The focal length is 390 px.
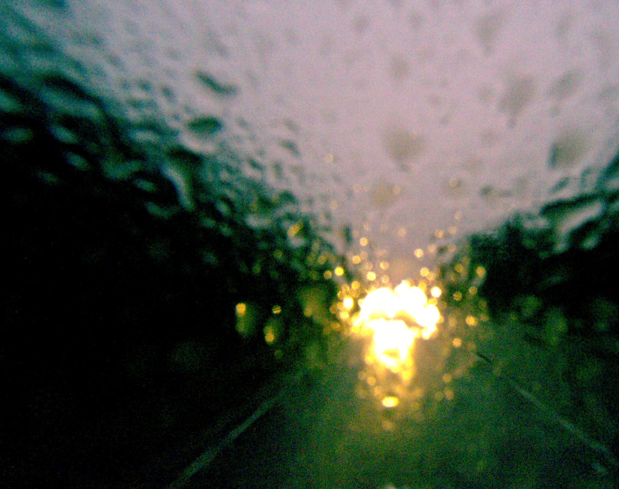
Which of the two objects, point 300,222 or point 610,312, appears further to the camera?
point 300,222

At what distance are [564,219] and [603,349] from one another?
2088 centimetres

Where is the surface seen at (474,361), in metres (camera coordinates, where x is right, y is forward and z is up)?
(3.83, 8.31, -2.74)

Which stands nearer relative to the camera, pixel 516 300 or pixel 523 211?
pixel 516 300

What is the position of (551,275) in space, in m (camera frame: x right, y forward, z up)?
(17.05, 24.60, -2.01)

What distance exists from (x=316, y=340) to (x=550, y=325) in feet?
36.0

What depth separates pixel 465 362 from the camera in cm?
836

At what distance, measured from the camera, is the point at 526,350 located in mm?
9409

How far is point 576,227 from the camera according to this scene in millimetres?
23077

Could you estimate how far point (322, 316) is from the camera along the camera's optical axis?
33.8m

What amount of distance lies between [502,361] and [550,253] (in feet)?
67.3

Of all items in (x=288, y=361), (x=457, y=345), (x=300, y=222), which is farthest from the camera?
(x=300, y=222)

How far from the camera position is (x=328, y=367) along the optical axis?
879 centimetres

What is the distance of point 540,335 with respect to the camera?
12.2 meters

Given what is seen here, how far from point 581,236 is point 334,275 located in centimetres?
3384

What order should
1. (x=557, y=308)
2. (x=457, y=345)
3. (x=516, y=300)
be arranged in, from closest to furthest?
(x=457, y=345) < (x=557, y=308) < (x=516, y=300)

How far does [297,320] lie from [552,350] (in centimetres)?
1913

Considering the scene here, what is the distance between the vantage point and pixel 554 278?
2390 cm

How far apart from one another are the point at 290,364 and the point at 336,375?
2.13 m

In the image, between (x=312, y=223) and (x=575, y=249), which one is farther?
(x=312, y=223)

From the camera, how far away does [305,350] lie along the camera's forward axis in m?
12.0

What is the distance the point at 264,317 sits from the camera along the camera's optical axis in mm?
23141

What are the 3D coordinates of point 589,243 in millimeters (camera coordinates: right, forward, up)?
(15745, 19374, 260)
